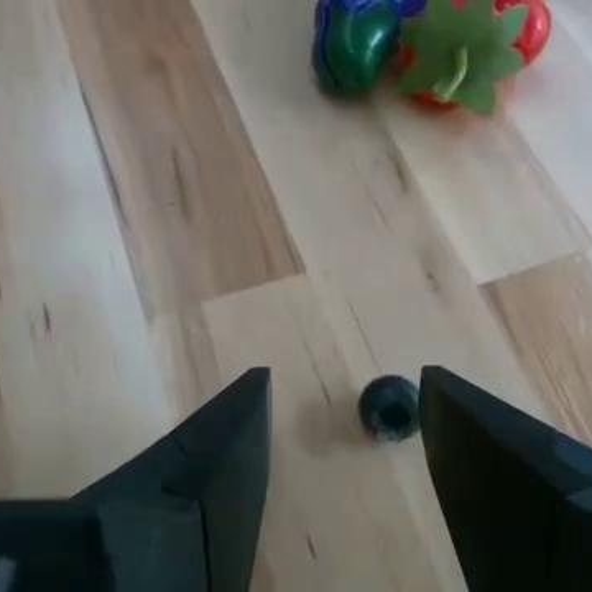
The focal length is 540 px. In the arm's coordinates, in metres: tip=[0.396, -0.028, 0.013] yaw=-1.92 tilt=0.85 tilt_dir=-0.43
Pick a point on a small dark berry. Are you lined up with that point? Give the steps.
Small dark berry: at (388, 408)
Going straight down, the gripper lands at: (335, 419)
Offset right in the picture ≈ 0.011 m
Offset up in the picture ≈ 0.001 m
Picture right, in the arm's axes = (cos(yaw), sin(yaw)) = (cos(-1.92), sin(-1.92)) = (-0.342, -0.940)
Picture up, in the arm's axes = (-sin(yaw), cos(yaw)) = (0.940, -0.342)
Move = offset right × picture right + offset up × picture up = 0.011 × (-0.342, -0.940) + 0.001 × (0.940, -0.342) = (-0.003, -0.011) m
New position = tip + move = (0.396, -0.028) + (-0.003, -0.011) = (0.393, -0.039) m
Distance to move = √((-0.003)² + (-0.011)²) = 0.011 m
Lined up (within 0.02 m)? 0.011 < 0.02, so yes
